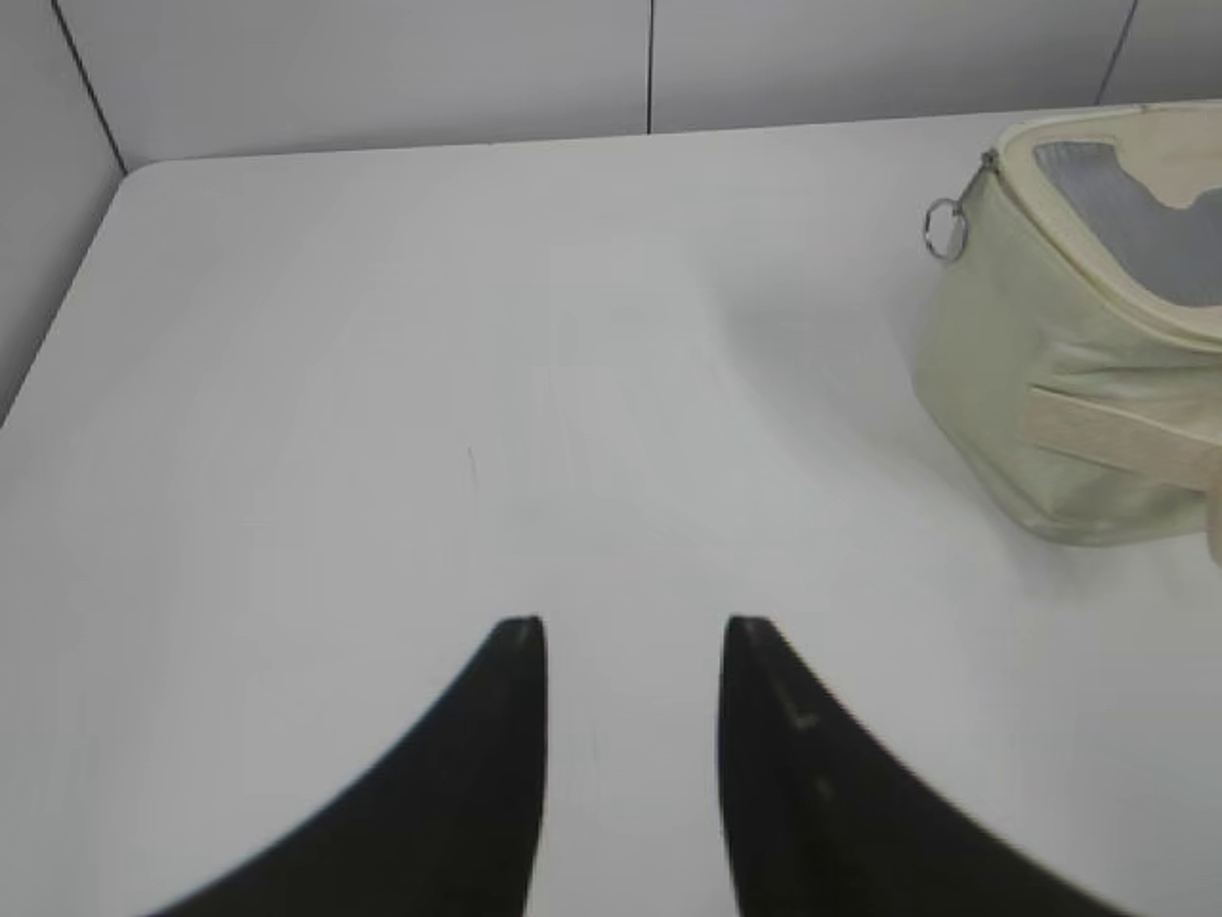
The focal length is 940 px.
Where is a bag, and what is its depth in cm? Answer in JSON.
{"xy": [1070, 362], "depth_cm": 39.1}
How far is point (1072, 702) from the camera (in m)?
0.394
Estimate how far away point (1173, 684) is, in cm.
39.7
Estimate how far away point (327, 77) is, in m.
0.711
